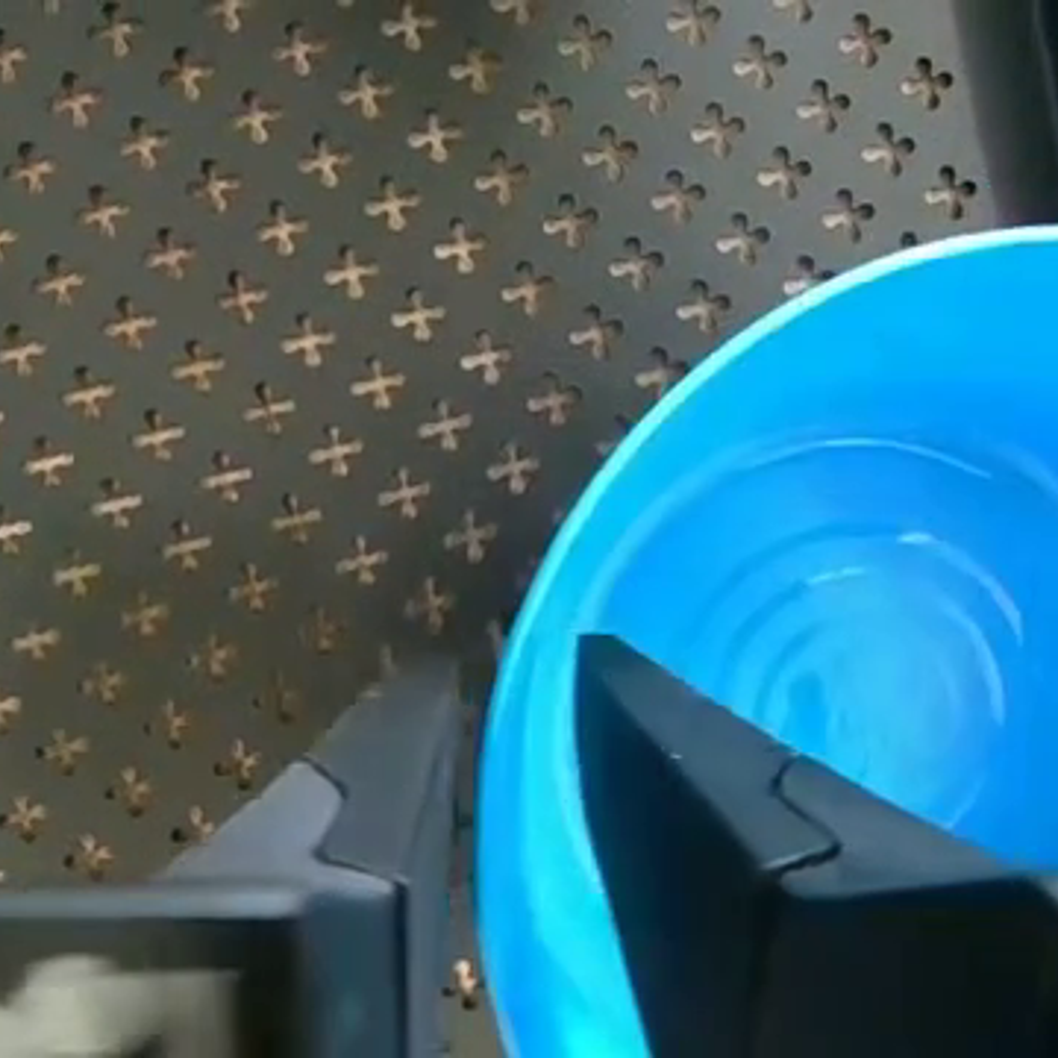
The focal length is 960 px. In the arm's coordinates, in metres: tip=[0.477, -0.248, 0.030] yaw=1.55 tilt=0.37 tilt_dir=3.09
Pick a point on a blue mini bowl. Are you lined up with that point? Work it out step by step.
Blue mini bowl: pixel (921, 589)
Where the gripper would land: (517, 659)
Offset right in the picture ≈ 0.056 m
Offset up in the picture ≈ 0.010 m
Picture right, in the arm's axes = (cos(yaw), sin(yaw)) = (cos(1.55), sin(1.55)) = (0.021, 1.000)
Picture up, in the arm's axes = (-sin(yaw), cos(yaw)) = (-1.000, 0.021)
Move = offset right · picture right + offset up · picture up = 0.056 · (0.021, 1.000) + 0.010 · (-1.000, 0.021) = (-0.009, 0.056) m
Goal = tip + move = (0.477, -0.248) + (-0.009, 0.056) = (0.468, -0.192) m
Distance to move = √((-0.009)² + 0.056²) = 0.057 m
Lined up (within 0.02 m)? 0.057 ≥ 0.02, so no
